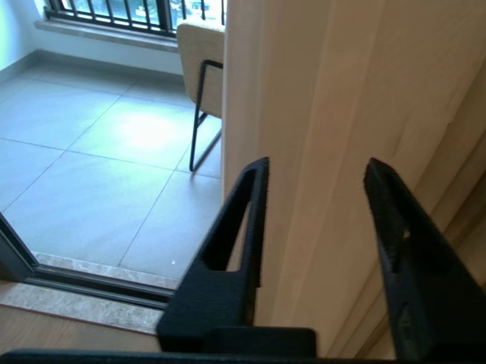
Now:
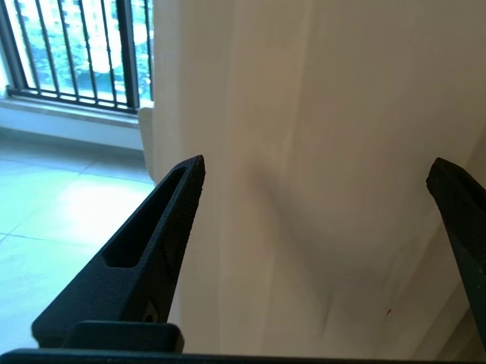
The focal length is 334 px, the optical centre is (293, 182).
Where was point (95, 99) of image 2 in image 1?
[129, 21]
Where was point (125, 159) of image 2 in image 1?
[161, 83]
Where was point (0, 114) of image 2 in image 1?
[42, 36]
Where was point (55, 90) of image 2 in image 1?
[90, 12]
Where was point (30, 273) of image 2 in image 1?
[88, 183]
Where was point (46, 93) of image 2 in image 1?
[82, 14]
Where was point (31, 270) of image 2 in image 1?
[89, 182]
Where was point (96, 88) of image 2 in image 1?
[129, 10]
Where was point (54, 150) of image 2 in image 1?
[95, 74]
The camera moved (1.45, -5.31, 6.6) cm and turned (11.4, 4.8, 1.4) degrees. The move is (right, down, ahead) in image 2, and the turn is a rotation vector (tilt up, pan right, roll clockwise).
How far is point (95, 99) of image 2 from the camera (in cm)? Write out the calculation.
In image 1: (129, 21)
Lens distortion: small
Corrected for the turn = (129, 21) rotated by (-11.4, -4.8, -1.4) degrees = (103, 96)
Parallax in x = 103 − 95 = 8 px, too small to triangulate
Depth by eye ≈ 221.6 cm
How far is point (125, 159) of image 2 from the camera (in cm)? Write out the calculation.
In image 1: (161, 83)
Lens distortion: small
Corrected for the turn = (161, 83) rotated by (-11.4, -4.8, -1.4) degrees = (132, 153)
Parallax in x = 132 − 125 = 7 px, too small to triangulate
Depth by eye ≈ 234.7 cm
